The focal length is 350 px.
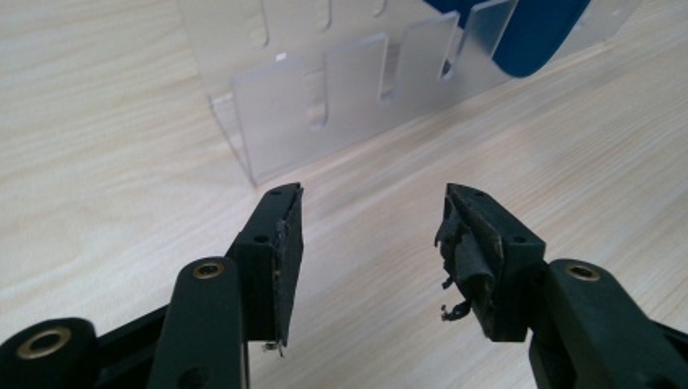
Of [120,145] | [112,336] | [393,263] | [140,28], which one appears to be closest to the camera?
[112,336]

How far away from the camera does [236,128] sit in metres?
0.194

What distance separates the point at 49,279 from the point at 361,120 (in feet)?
0.504

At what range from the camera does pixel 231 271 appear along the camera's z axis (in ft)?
0.230

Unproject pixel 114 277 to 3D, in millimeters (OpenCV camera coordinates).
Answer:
(-97, 35, 147)

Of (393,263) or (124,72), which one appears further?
(124,72)

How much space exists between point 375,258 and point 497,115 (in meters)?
0.126

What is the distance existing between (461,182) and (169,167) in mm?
152

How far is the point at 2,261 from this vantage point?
0.147 m

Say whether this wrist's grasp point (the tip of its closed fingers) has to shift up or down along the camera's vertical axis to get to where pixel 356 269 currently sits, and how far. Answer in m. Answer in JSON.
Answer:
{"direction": "down", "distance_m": 0.026}

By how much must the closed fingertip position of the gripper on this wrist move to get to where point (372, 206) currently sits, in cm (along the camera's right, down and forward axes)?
(0.4, -0.2, 6.3)

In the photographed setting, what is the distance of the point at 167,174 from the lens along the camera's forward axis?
0.578 feet

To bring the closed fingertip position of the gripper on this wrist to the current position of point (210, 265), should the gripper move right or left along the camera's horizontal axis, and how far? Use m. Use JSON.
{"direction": "left", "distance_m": 0.037}

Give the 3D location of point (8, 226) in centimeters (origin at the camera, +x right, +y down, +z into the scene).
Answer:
(-14.9, 1.4, 15.5)

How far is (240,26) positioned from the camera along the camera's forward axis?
17.5 cm

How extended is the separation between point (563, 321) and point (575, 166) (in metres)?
0.174

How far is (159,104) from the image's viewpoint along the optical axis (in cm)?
20.0

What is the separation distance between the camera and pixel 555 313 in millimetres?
65

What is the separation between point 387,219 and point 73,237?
14.2 cm

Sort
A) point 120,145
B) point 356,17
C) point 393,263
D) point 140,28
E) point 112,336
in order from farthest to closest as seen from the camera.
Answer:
1. point 140,28
2. point 356,17
3. point 120,145
4. point 393,263
5. point 112,336

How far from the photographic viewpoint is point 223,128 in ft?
0.635

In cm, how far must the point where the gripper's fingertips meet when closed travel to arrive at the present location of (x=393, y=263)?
5.5

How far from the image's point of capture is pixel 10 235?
0.502 ft

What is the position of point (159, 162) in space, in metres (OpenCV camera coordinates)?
(-0.094, -0.016, 0.179)

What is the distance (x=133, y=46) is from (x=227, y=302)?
0.229 meters

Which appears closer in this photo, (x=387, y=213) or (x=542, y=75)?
(x=387, y=213)
